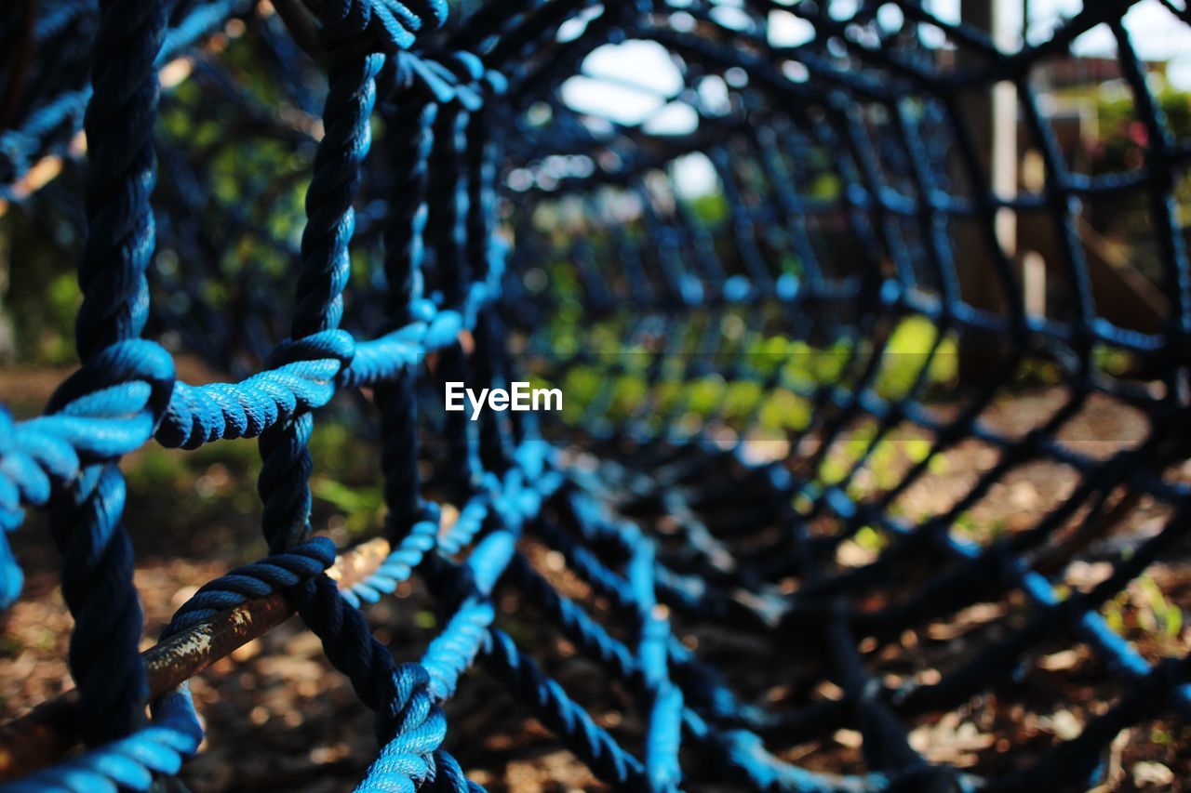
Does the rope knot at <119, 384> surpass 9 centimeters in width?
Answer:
nope
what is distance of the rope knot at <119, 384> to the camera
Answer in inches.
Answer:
16.7 inches
